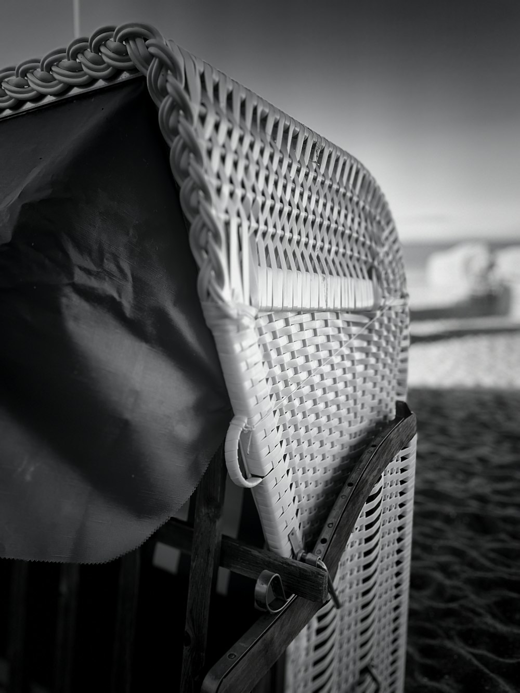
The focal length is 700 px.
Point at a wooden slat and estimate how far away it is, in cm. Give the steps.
Position in the image: (254, 561)
Edges: (159, 529), (327, 588)
Size in the image = sqrt((327 - 159)^2 + (588 - 529)^2) = 178 px
Actual size: about 28.8 cm
Depth = focal length * actual size / size in the image = 700 * 28.8 / 178 = 113.3 cm
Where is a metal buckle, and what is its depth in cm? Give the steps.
Position in the image: (269, 592)
Edges: (265, 570), (273, 613)
Size in the image = sqrt((273 - 265)^2 + (613 - 570)^2) = 44 px
Actual size: about 6.6 cm
Depth = focal length * actual size / size in the image = 700 * 6.6 / 44 = 105.0 cm
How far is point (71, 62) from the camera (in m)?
0.991
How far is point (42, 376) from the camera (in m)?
0.911
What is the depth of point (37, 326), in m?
0.904
